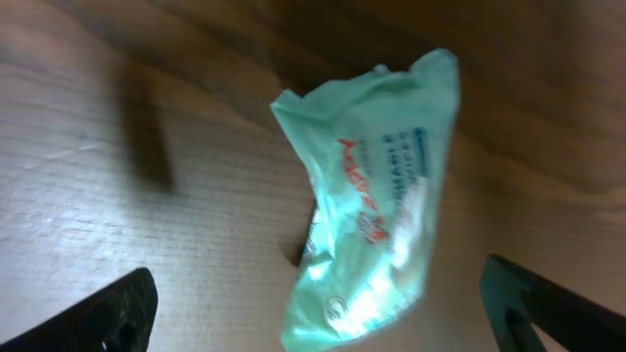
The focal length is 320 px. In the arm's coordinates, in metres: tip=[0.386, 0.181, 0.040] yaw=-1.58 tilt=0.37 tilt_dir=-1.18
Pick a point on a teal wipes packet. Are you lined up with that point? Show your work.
Teal wipes packet: pixel (368, 126)
Where the gripper would land: (272, 224)
Gap right in the image ≈ 0.025 m
Gap up in the image ≈ 0.046 m
Image right, in the arm's axes = (cos(yaw), sin(yaw)) = (cos(-1.58), sin(-1.58)) = (-0.009, -1.000)
Image up, in the arm's axes = (-sin(yaw), cos(yaw)) = (1.000, -0.009)
Move = gap right * image right + gap up * image up = 0.025 * (-0.009, -1.000) + 0.046 * (1.000, -0.009) = (0.046, -0.025) m
New position = tip + move = (0.386, 0.181) + (0.046, -0.025) = (0.432, 0.156) m
Length of the move = sqrt(0.046^2 + (-0.025)^2) = 0.052 m
Lined up (within 0.02 m)? 0.052 >= 0.02, so no
